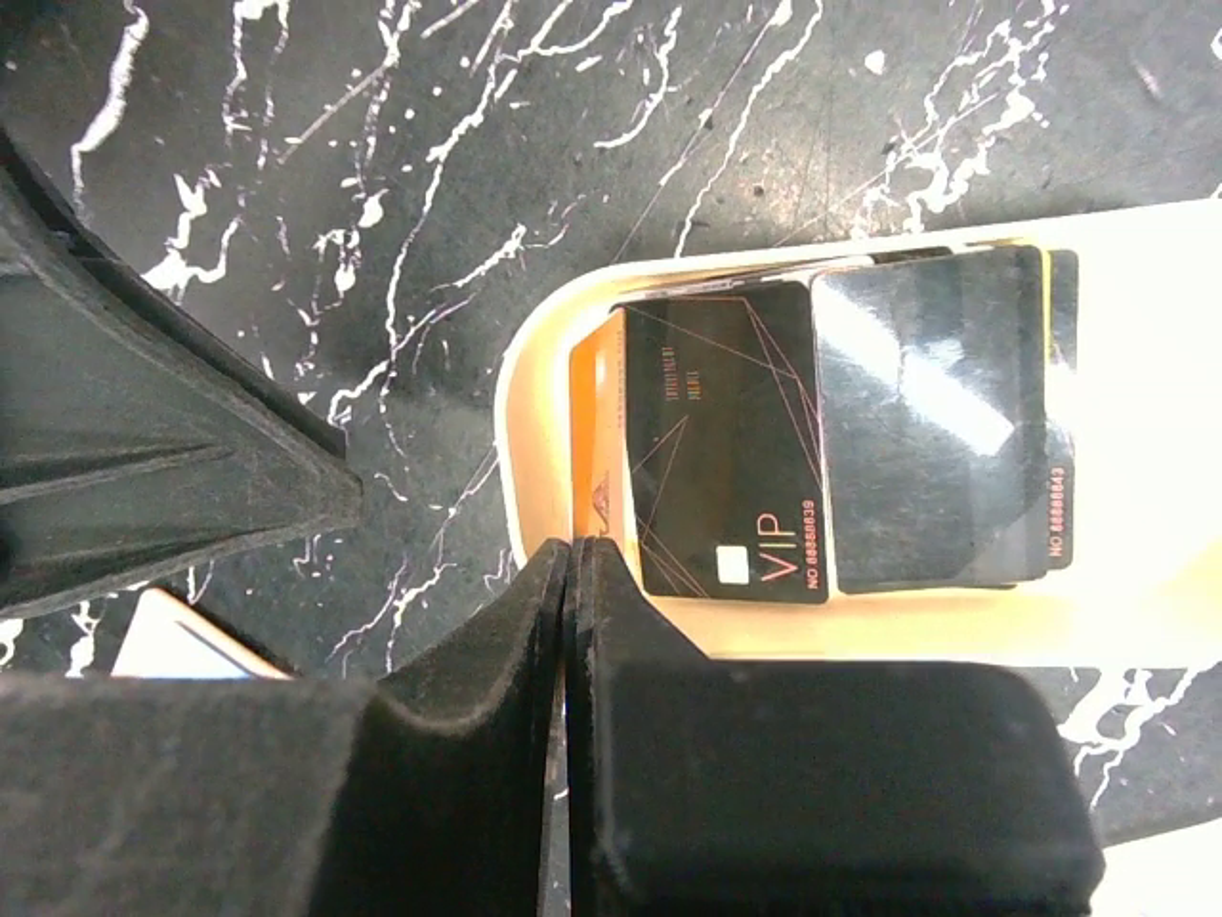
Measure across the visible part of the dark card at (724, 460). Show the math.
Physical size ≈ 8.3 cm
Edges: (716, 295), (731, 598)
Apparent size = √((731 - 716)² + (598 - 295)²) = 303 px
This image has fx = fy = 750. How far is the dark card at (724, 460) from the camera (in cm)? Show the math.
Distance from the camera = focal length × physical size / apparent size = 750 × 8.3 / 303 = 20.5 cm
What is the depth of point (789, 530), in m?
0.20
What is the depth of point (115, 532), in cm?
15.1
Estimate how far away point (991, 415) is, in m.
0.19
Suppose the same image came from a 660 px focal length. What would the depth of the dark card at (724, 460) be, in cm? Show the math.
Distance from the camera = focal length × physical size / apparent size = 660 × 8.3 / 303 = 18.1 cm
